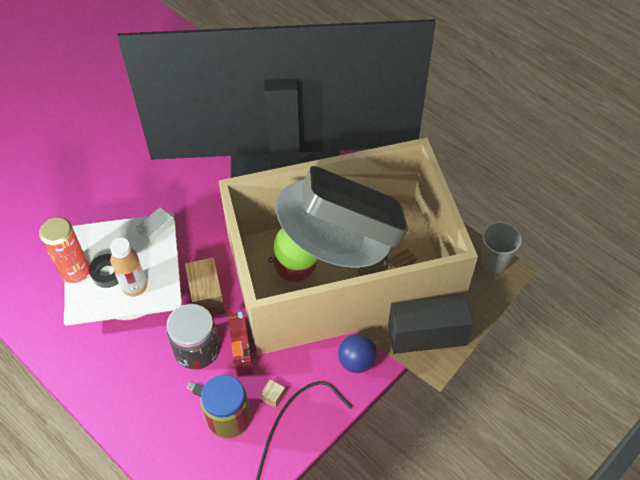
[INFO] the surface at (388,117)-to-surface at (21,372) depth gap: 0.57 m
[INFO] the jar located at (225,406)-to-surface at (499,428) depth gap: 0.72 m
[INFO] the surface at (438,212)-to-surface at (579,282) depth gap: 0.74 m
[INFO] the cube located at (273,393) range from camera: 1.42 m
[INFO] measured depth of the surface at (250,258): 1.59 m
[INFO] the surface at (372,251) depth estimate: 1.44 m
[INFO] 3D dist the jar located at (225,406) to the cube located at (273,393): 0.11 m
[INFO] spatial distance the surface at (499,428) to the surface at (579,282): 0.48 m
